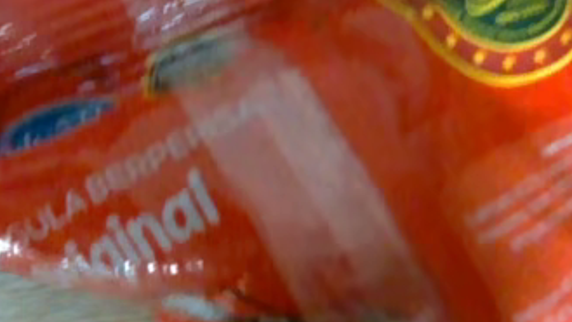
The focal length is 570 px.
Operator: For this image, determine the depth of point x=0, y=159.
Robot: 10.3 cm
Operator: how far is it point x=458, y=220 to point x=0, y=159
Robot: 8.3 cm
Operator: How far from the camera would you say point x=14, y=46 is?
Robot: 10.1 cm
